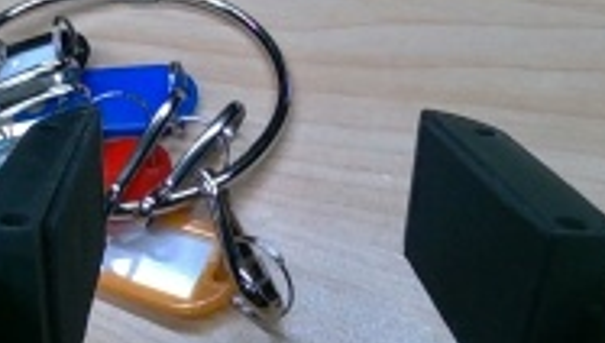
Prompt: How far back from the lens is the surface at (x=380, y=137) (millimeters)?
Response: 171mm

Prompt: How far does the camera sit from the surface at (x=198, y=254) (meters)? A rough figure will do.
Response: 0.15m

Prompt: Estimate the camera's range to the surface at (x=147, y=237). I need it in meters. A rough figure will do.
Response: 0.15m

